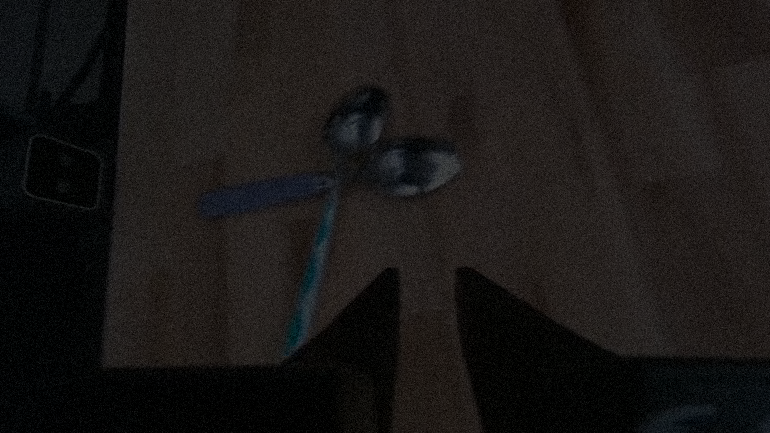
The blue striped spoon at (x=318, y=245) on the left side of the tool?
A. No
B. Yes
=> B. Yes
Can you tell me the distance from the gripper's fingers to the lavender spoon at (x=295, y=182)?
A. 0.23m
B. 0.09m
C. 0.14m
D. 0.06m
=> C. 0.14m
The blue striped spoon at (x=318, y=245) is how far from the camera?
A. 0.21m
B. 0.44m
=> A. 0.21m
